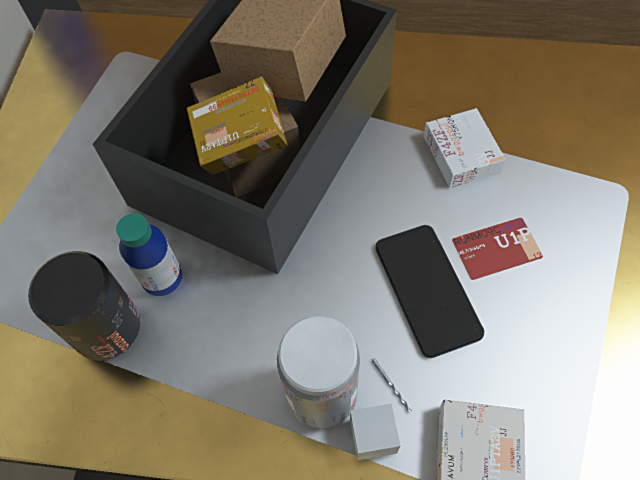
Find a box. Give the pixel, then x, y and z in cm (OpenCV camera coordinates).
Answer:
[236, 126], at (-8.3, -11.3, 64.4)

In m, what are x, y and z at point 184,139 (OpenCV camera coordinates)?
(-0.166, -0.123, 0.791)

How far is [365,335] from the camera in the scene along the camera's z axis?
67.0cm

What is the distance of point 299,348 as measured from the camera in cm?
52.8

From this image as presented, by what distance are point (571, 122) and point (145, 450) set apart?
612 mm

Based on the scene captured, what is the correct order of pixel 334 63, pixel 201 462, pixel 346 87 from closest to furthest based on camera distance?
pixel 201 462, pixel 346 87, pixel 334 63

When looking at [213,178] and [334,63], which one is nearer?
[213,178]

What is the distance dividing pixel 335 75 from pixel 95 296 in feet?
1.40

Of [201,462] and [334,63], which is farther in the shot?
[334,63]

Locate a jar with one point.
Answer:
(319, 371)

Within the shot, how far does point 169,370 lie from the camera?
659mm

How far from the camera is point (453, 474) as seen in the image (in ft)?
1.89

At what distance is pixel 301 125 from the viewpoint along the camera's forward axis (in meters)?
0.80

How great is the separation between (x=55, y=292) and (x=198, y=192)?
0.16 m

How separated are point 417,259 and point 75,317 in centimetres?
35.0

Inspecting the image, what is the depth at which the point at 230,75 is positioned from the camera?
688mm

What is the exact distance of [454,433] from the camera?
59.4cm

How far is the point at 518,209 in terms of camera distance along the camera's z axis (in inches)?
28.91

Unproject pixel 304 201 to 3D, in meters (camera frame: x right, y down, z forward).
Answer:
(-0.016, -0.041, 0.687)
